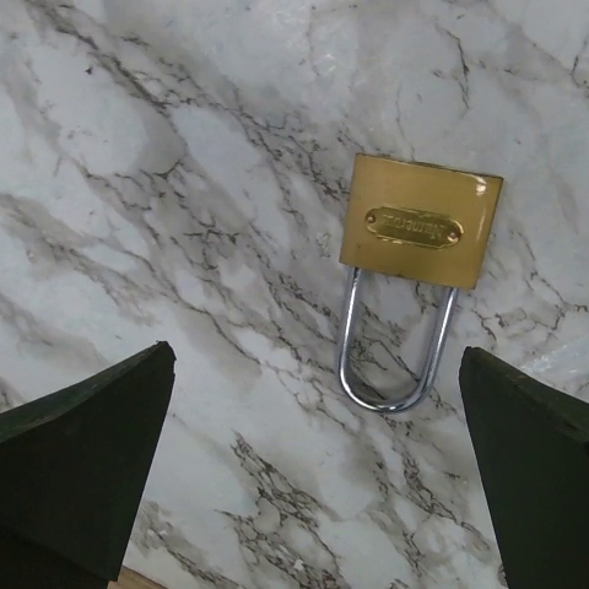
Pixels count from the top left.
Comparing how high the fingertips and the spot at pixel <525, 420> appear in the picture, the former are higher.
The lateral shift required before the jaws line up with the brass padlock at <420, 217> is 3.9 centimeters to the right.
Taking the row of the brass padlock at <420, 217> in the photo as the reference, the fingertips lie below it.
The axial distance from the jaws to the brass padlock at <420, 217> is 6.3 centimeters.
